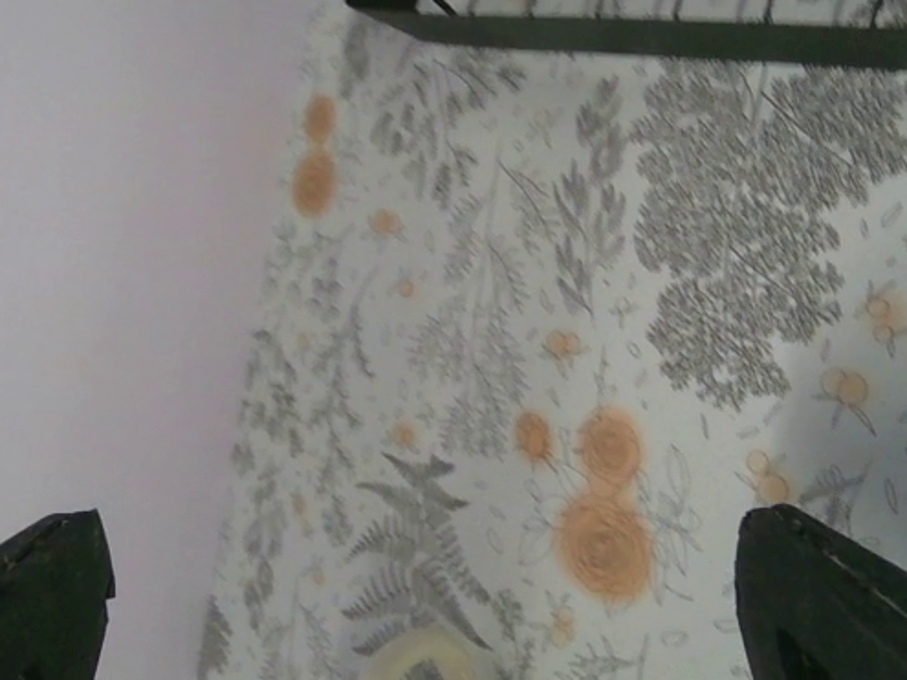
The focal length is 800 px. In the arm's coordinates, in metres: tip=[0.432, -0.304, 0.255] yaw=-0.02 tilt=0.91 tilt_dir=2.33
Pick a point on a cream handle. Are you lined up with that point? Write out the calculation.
Cream handle: at (429, 644)
Going straight down, the gripper lands at: (896, 442)
Gap right in the image ~ -0.183 m
Gap up in the image ~ -0.091 m
Image right, in the arm's axes = (cos(yaw), sin(yaw)) = (cos(-0.02), sin(-0.02)) = (1.000, -0.020)
Image up, in the arm's axes = (-sin(yaw), cos(yaw)) = (0.020, 1.000)
Move = gap right * image right + gap up * image up = -0.183 * (1.000, -0.020) + (-0.091) * (0.020, 1.000) = (-0.185, -0.087) m
Target = tip + move = (0.432, -0.304) + (-0.185, -0.087) = (0.247, -0.391) m
Distance to move = sqrt((-0.185)**2 + (-0.087)**2) = 0.204 m
Lined up (within 0.02 m)? 0.204 >= 0.02, so no
